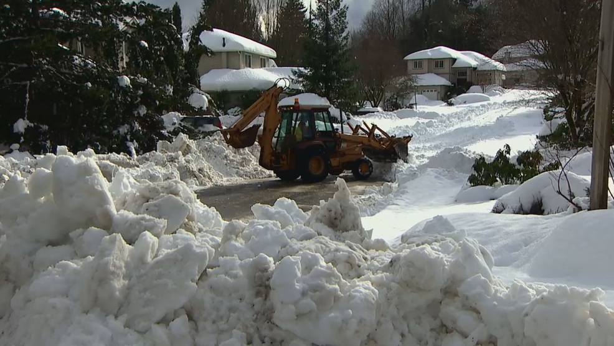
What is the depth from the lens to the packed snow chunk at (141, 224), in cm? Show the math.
Edge pixels: (112, 223), (163, 234)
Actual size across the view ≈ 35.4 cm
Apparent size = √((163 - 112)² + (234 - 223)²) = 52 px
Focal length ≈ 550 px
Depth = focal length · actual size / apparent size = 550 · 35.4 / 52 = 374.4 cm
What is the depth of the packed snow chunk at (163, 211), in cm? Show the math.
Edge pixels: (145, 202), (176, 230)
Actual size across the view ≈ 30.3 cm
Apparent size = √((176 - 145)² + (230 - 202)²) = 42 px
Depth = focal length · actual size / apparent size = 550 · 30.3 / 42 = 396.8 cm
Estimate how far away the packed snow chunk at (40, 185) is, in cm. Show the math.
Edge pixels: (39, 168), (39, 198)
Actual size across the view ≈ 21.6 cm
Apparent size = 198 - 168 = 30 px
Depth = focal length · actual size / apparent size = 550 · 21.6 / 30 = 396.0 cm
